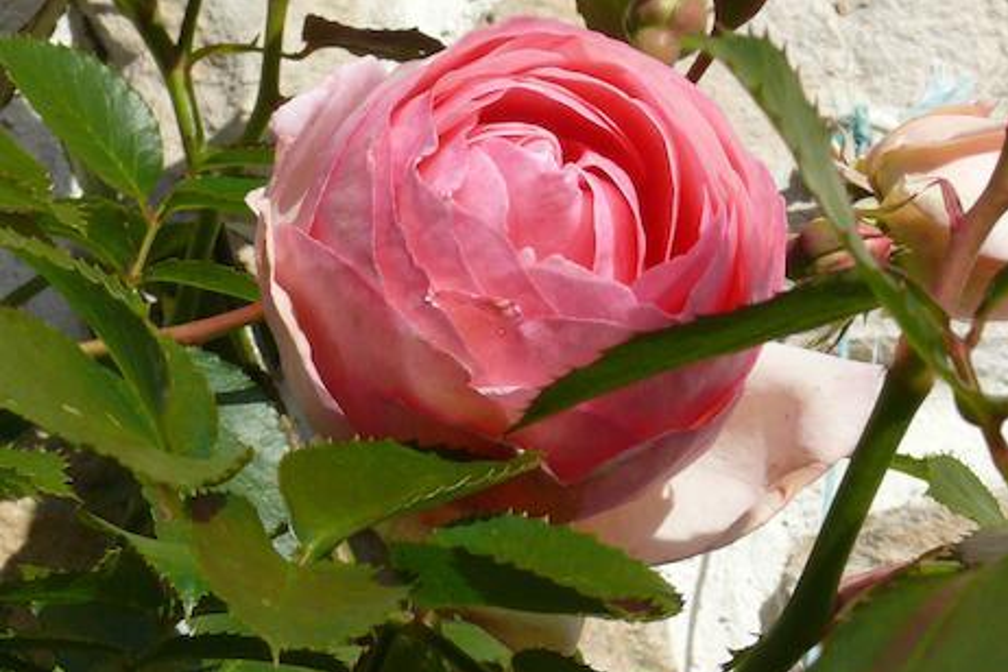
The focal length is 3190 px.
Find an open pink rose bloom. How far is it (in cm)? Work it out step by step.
Location: (546, 278)
Endpoints: (280, 112), (830, 461)
Apparent span = sqrt((830 - 280)**2 + (461 - 112)**2) = 651 px
True span ~ 9.9 cm
Depth = focal length * true span / apparent span = 3190 * 9.9 / 651 = 48.5 cm
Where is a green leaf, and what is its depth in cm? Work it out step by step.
Location: (708, 339)
Endpoints: (520, 422), (865, 286)
Apparent span = sqrt((865 - 520)**2 + (422 - 286)**2) = 371 px
True span ~ 5.0 cm
Depth = focal length * true span / apparent span = 3190 * 5.0 / 371 = 43.0 cm
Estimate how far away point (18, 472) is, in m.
0.508
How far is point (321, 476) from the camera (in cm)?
45.9
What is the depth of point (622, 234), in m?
0.489
